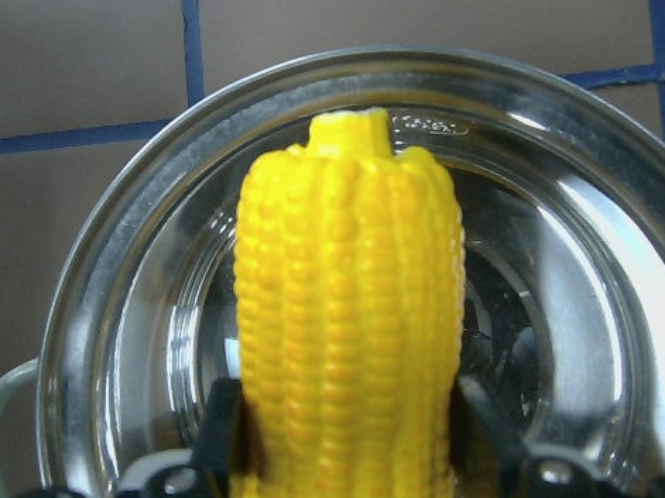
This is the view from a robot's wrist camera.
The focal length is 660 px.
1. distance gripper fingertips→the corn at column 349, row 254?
0.056 m.
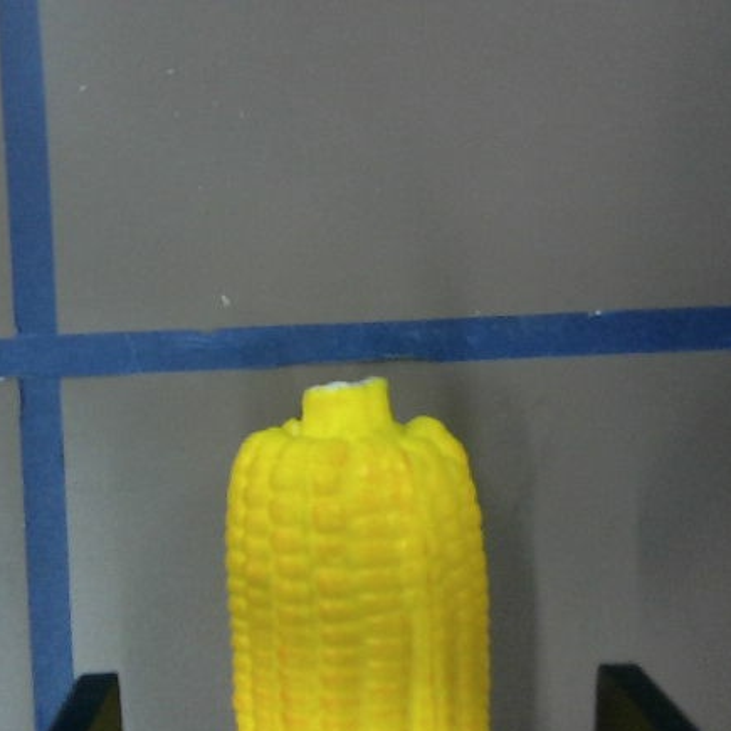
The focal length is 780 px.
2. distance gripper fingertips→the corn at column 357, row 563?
0.037 m.
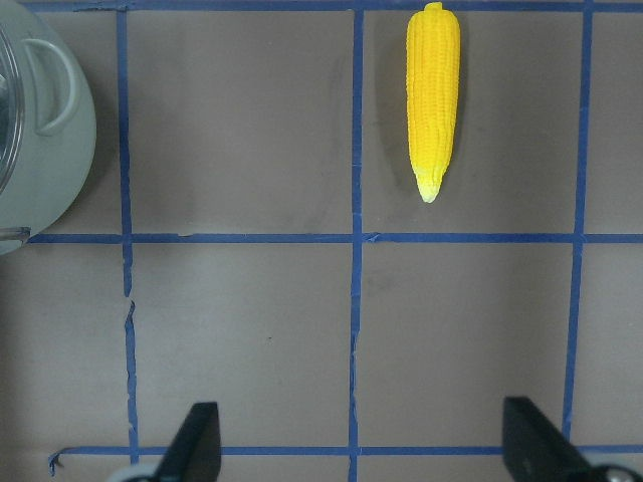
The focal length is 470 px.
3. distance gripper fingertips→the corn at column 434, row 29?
0.385 m.
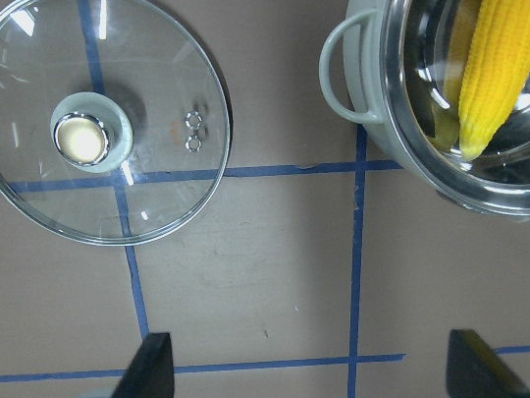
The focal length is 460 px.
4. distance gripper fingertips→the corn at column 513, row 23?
0.303 m.
